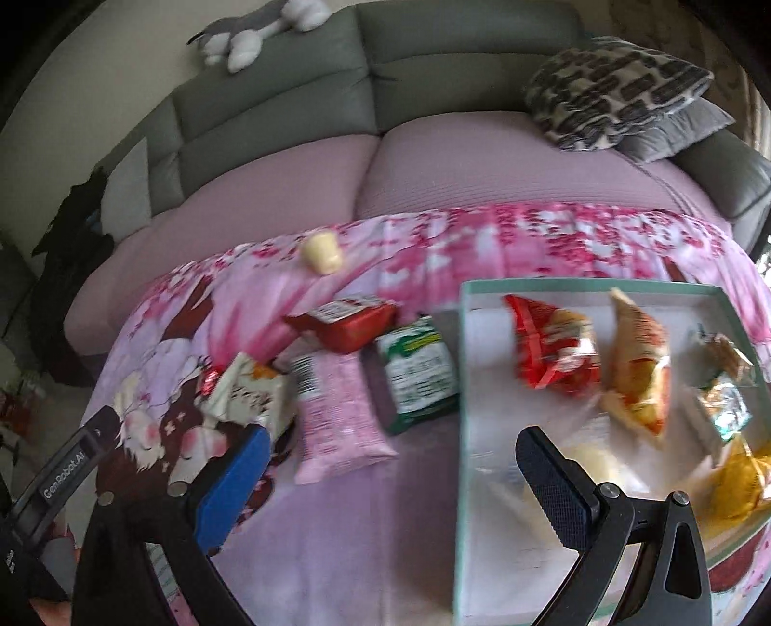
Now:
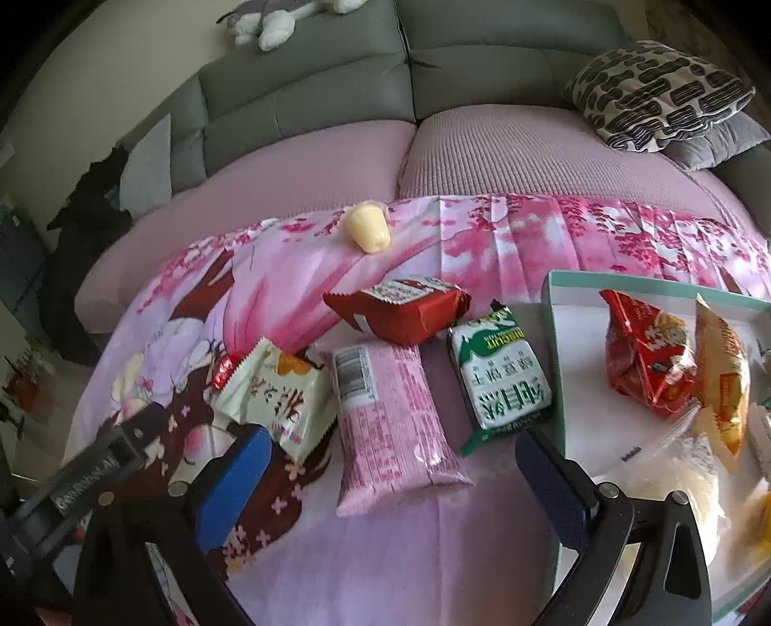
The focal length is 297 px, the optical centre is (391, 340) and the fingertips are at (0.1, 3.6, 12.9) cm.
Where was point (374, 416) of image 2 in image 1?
[317, 406]
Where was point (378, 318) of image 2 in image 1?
[322, 332]
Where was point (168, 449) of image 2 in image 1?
[168, 449]
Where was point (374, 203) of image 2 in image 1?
[327, 230]
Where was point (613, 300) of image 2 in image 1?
[514, 303]
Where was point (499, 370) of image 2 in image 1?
[415, 367]
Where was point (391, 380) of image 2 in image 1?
[331, 379]
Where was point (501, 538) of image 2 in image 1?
[426, 500]
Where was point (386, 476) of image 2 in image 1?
[325, 450]
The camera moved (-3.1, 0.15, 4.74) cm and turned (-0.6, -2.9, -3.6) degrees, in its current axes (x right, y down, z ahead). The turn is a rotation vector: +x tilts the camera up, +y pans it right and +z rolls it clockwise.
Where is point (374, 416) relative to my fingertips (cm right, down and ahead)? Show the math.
In image 1: (317, 406)
Lens distortion: too large to triangulate
Depth ≈ 13.5 cm
Right of the camera = (x − centre x) × depth ÷ focal length = (374 − 391) × 13.5 ÷ 297 = -0.8 cm
Down from the camera = (y − centre y) × depth ÷ focal length = (416 − 340) × 13.5 ÷ 297 = 3.5 cm
From the fingertips = (right, down, depth) − fingertips = (-0.8, 3.5, 13.5) − (0.1, 3.6, 12.9) = (-0.9, -0.1, 0.6) cm
Between the fingers? maybe
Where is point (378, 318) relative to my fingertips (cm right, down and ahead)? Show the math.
In image 1: (322, 332)
Lens distortion: small
With the camera's turn undone = (322, 332) rotated by (0.6, 2.9, 3.6) degrees = (338, 325)
Shift in x = 338 − 378 = -40 px
Pixels from centre = 338 − 391 = -53 px
Depth = (focal length × move right − pixels from centre × move ahead) ÷ shift = (297 × (-3.1) − (-53) × 4.74) ÷ (-40) = (-920.7 − (-251.22)) ÷ (-40) = -669.48 ÷ (-40) = 16.7 cm
Right of the camera = (x − centre x) × depth ÷ focal length = (378 − 391) × 16.7 ÷ 297 = -0.7 cm
Down from the camera = (y − centre y) × depth ÷ focal length = (318 − 340) × 16.7 ÷ 297 = -1.2 cm
From the fingertips = (right, down, depth) − fingertips = (-0.7, -1.2, 16.7) − (0.1, 3.6, 12.9) = (-0.8, -4.8, 3.8) cm
Between the fingers? no
